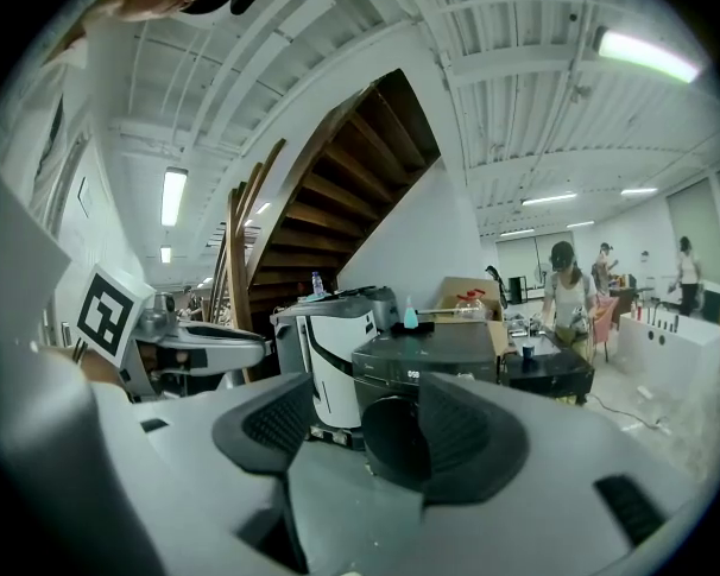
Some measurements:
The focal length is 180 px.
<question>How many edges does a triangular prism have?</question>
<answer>Nine</answer>
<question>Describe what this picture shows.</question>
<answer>A fisheye view past a gripper's open jaws shows a white-ceilinged workshop with a wooden staircase, a black front-loading machine, a grey and white machine, and several people on the right.</answer>
<question>So how far away from us is the machine @ [423, 354] in this picture? Measure in feet. Answer in a sentence.</question>
<answer>In this image, the depth of the machine @ [423, 354] is roughly 2.2 ft.</answer>
<question>How far does the camera sit from the point at [250, 157]? Measure in feet. Answer in a sentence.</question>
<answer>The camera is separated from the point at [250, 157] by 3.9 ft.</answer>
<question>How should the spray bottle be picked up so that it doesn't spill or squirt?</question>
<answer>Upright, gripping the body, avoiding the trigger</answer>
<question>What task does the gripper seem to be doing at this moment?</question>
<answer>It isn't holding anything and seems to be facing a black front-loading machine, perhaps to work with it, but the exact task isn't clear.</answer>
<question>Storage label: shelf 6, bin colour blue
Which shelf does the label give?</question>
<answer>Shelf 6</answer>
<question>Judging from the image, how far is the machine @ [423, 354] from the point at [379, 331]? Measure in feet. Answer in a sentence.</question>
<answer>Measured point to point, the machine @ [423, 354] and the point at [379, 331] are 3.2 ft apart.</answer>
